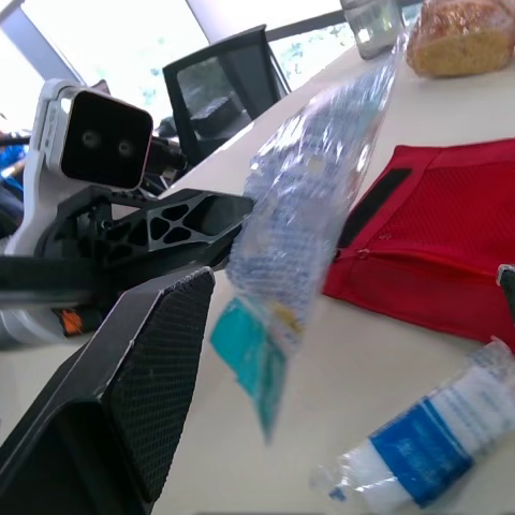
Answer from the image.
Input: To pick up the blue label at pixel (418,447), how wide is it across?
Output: 3.1cm
